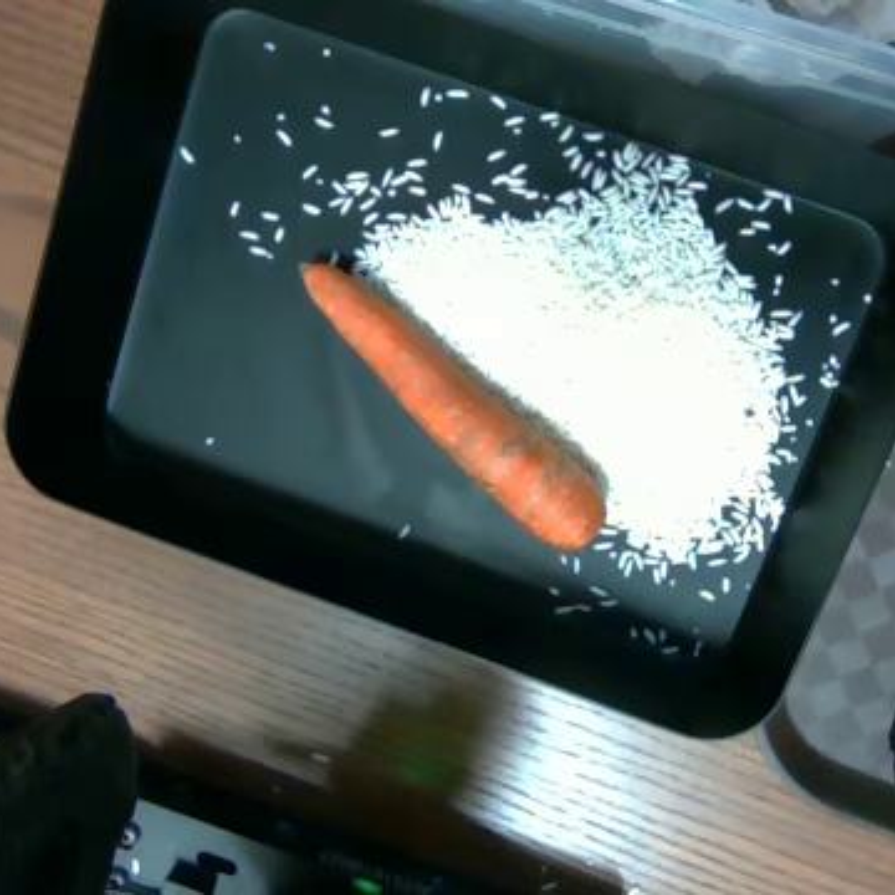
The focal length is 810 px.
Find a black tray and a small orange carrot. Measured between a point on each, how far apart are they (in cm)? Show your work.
Black tray: pixel (108, 326), depth ~ 29.1 cm
Small orange carrot: pixel (456, 433), depth ~ 27.1 cm
Gap across the image ~ 13.3 cm
Depth gap = 29.1 - 27.1 = 2.0 cm
Straight-line distance = sqrt(gap across the image**2 + depth gap**2) = sqrt(13.3**2 + 2.0**2) = 13.4 cm
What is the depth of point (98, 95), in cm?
25.2
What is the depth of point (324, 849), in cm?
30.2
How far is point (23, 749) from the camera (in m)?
0.078
